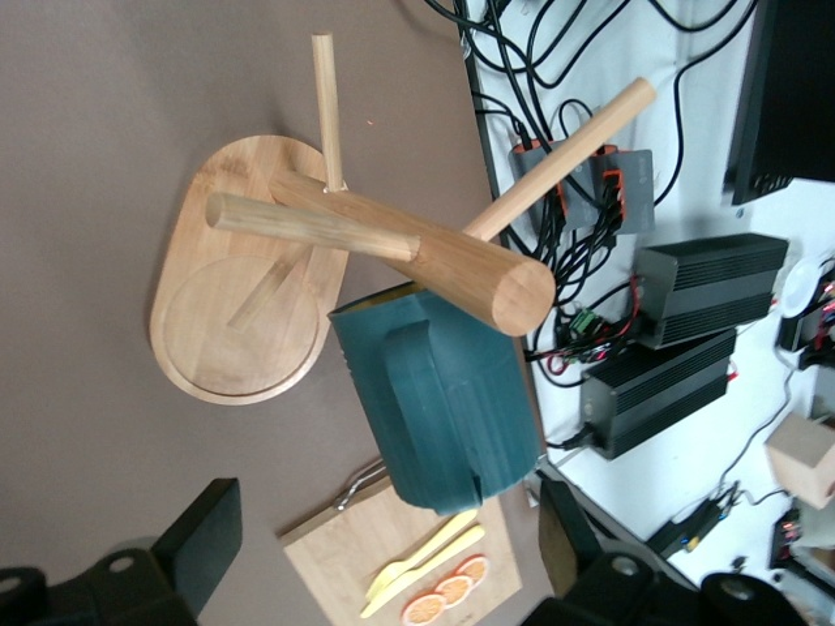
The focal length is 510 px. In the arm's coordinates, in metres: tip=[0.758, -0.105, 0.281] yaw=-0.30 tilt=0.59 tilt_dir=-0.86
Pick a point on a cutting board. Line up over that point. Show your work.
Cutting board: pixel (244, 303)
Going straight down, the gripper lands at: (228, 284)
Offset right in the picture ≈ 0.008 m
Offset up in the picture ≈ -0.014 m
Picture right, in the arm's axes = (cos(yaw), sin(yaw)) = (cos(-0.30), sin(-0.30)) = (0.955, -0.296)
Picture up, in the arm's axes = (-sin(yaw), cos(yaw)) = (0.296, 0.955)
Move = offset right · picture right + offset up · picture up = 0.008 · (0.955, -0.296) + (-0.014) · (0.296, 0.955) = (0.003, -0.016) m
Goal = tip + move = (0.758, -0.105) + (0.003, -0.016) = (0.761, -0.121) m
Length of the move = √(0.003² + (-0.016)²) = 0.016 m
Lined up before moving (within 0.02 m)? 0.016 < 0.02, so yes
